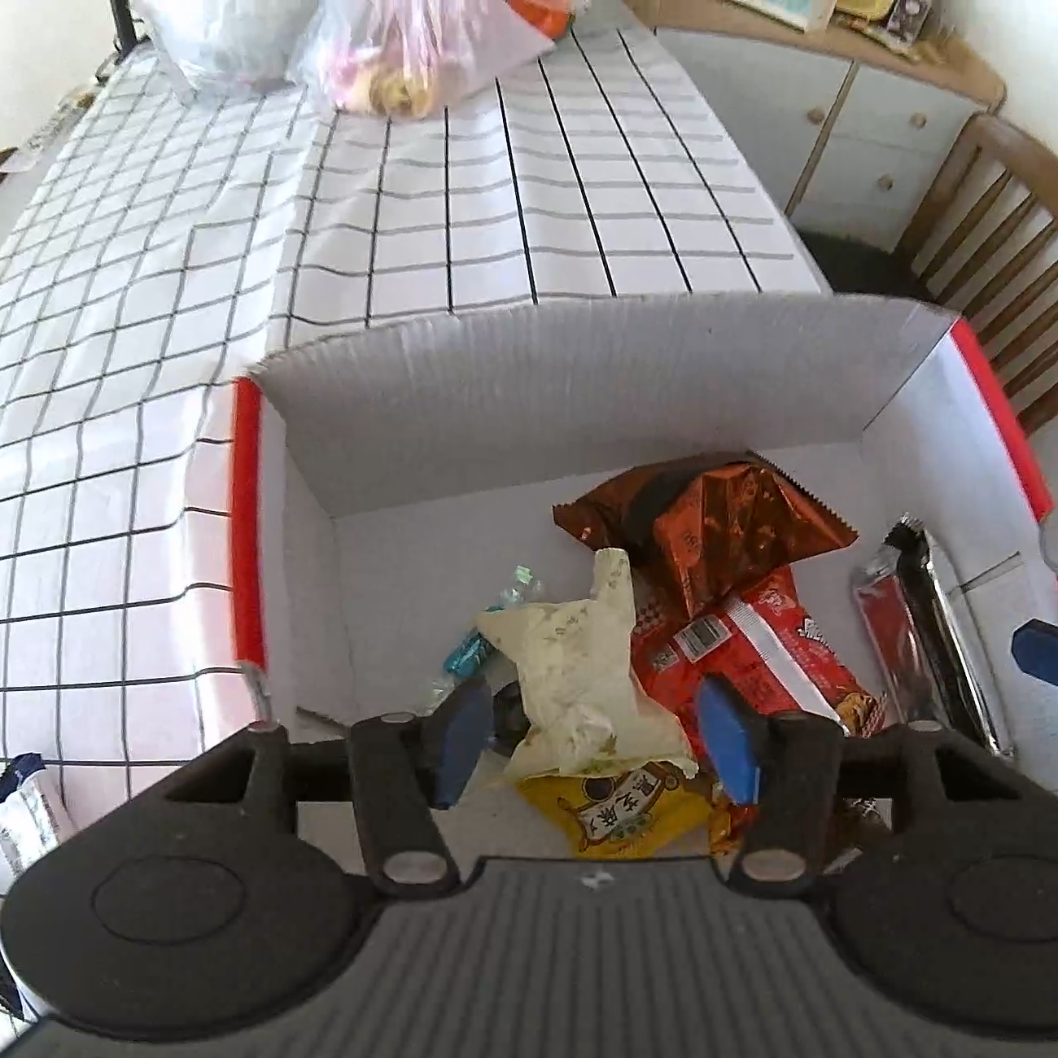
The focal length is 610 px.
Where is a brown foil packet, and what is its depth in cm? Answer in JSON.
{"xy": [708, 523], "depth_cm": 21.6}
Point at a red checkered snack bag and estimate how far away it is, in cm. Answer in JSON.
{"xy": [762, 640], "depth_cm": 23.1}
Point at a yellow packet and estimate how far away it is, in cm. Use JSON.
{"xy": [613, 817], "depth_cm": 20.6}
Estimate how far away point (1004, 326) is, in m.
0.743
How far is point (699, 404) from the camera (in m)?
0.248
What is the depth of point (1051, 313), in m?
0.642
